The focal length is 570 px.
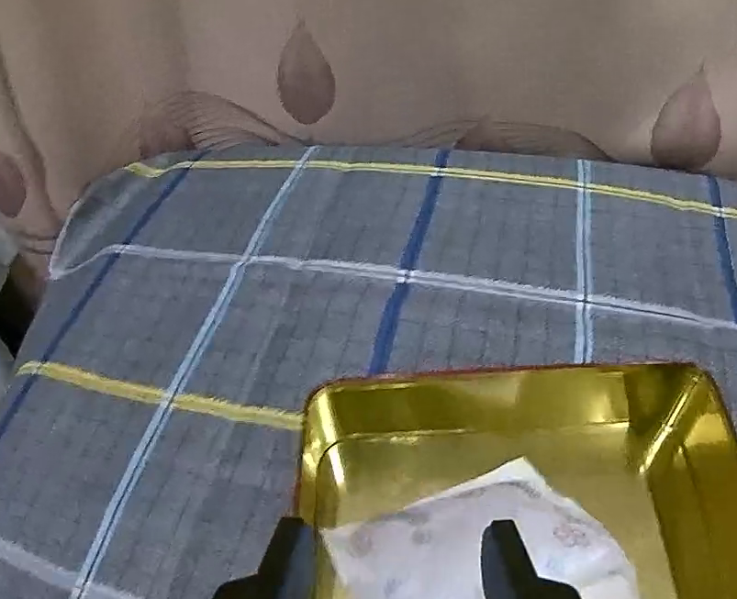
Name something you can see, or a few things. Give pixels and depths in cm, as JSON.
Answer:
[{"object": "printed white tissue packet", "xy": [459, 565], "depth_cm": 17.4}, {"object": "gold-lined rectangular metal tin", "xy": [726, 482], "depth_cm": 18.7}, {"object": "grey plaid bedcover", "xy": [221, 317], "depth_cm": 32.4}]

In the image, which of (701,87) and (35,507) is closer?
(35,507)

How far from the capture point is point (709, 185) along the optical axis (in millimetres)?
365

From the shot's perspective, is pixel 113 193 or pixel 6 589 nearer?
pixel 6 589

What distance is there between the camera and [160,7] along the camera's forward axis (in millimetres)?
382

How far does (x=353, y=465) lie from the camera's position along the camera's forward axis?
24.6 centimetres

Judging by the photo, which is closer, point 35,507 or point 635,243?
point 35,507

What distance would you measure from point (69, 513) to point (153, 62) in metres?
0.35

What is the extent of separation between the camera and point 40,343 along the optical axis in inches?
12.99

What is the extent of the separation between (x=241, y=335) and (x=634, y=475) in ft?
0.72

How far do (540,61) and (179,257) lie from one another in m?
0.28

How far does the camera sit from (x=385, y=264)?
1.117 feet

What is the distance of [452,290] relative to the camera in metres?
0.32

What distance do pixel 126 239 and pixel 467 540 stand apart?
328mm

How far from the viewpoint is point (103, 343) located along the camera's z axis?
320 mm

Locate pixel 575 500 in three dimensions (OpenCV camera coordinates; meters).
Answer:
(0.091, 0.087, 0.224)

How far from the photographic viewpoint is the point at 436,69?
38.2 centimetres

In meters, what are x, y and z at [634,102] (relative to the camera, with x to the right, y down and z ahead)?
(0.187, -0.148, 0.357)
